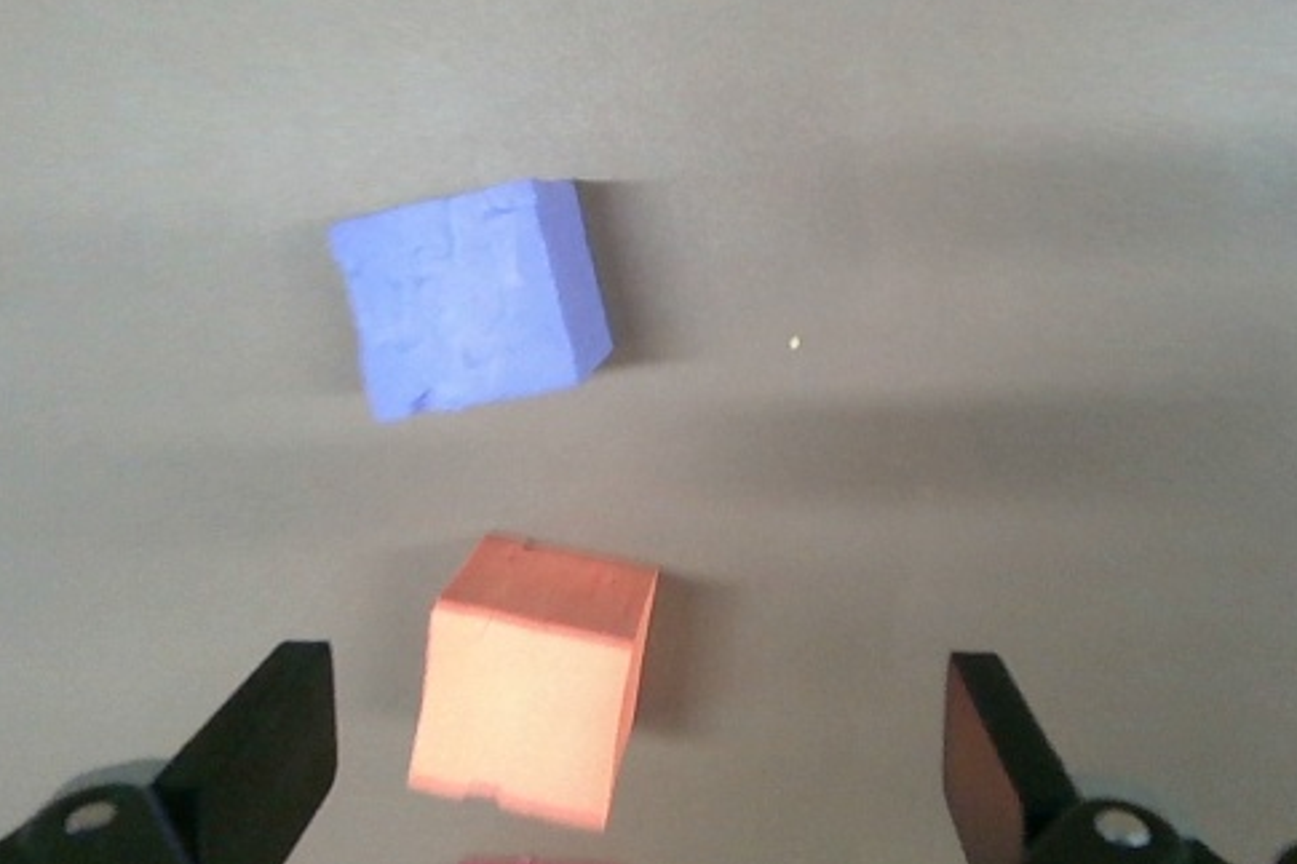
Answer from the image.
the orange block at (x=533, y=651) width estimate (centimetres):
6.3
